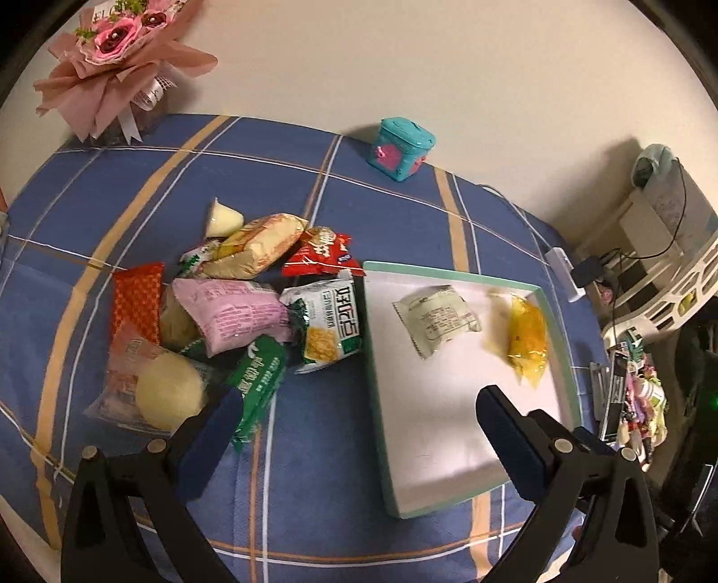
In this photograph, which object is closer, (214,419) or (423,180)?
(214,419)

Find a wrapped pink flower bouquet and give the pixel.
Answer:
(117,58)

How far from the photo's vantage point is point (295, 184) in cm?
33.4

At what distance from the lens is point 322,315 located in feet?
0.700

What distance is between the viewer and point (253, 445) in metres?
0.184

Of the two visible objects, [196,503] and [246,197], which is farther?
[246,197]

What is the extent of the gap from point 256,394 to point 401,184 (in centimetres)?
38.2

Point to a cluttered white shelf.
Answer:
(673, 287)

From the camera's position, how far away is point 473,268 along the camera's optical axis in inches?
14.28

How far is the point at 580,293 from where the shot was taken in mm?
422

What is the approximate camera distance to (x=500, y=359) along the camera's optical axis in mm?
299

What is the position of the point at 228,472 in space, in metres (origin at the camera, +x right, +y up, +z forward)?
(-0.099, -0.126, 0.166)

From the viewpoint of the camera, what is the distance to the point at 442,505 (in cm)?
17.6

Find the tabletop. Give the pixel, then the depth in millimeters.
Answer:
(292, 180), 337 millimeters

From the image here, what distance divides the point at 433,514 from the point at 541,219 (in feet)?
2.266

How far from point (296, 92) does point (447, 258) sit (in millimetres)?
393

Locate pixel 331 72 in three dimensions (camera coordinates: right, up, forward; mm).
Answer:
(-45, 404, 343)

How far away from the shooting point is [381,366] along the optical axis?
249 millimetres

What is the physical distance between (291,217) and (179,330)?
0.146 metres

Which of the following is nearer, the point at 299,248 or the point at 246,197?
the point at 299,248
